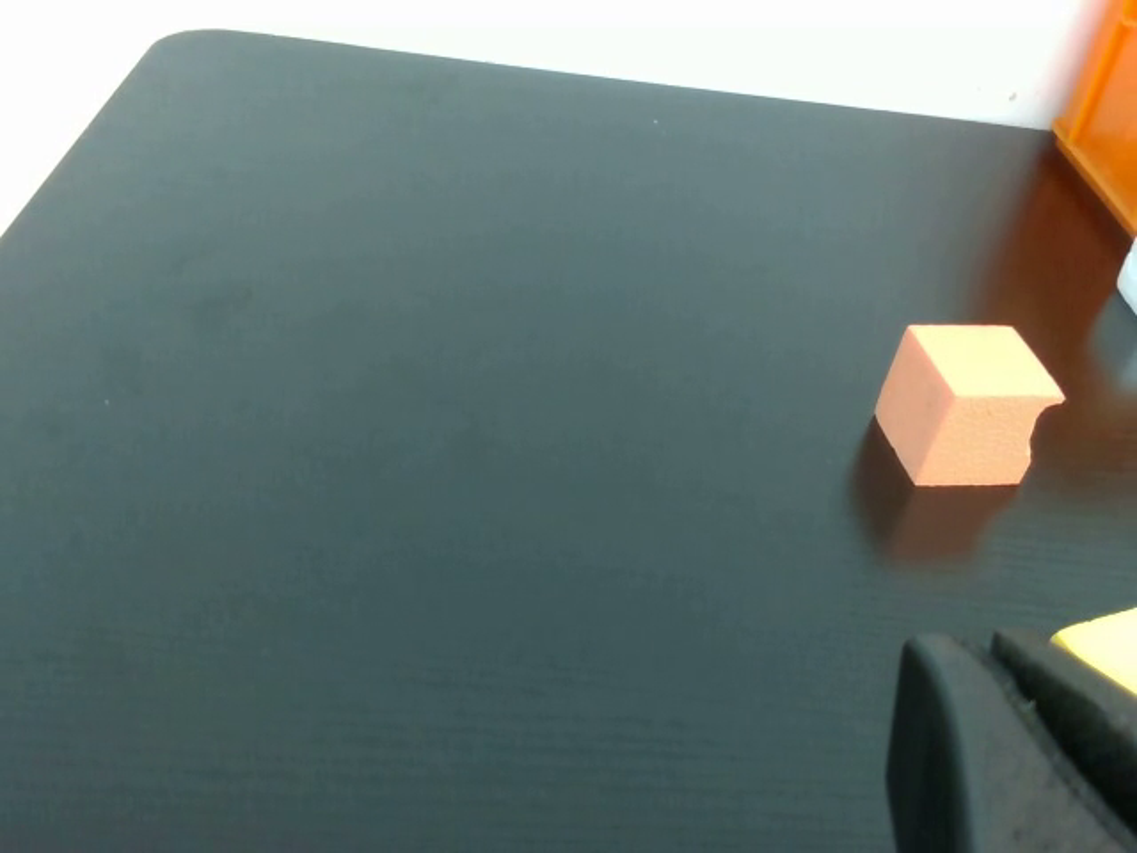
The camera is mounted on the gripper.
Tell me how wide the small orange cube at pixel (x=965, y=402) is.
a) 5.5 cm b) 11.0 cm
a
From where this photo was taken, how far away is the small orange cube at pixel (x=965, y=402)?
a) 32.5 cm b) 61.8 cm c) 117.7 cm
a
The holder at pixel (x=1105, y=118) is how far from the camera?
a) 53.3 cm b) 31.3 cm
a
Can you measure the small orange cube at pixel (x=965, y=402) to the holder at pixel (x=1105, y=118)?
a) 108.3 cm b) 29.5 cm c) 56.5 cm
b
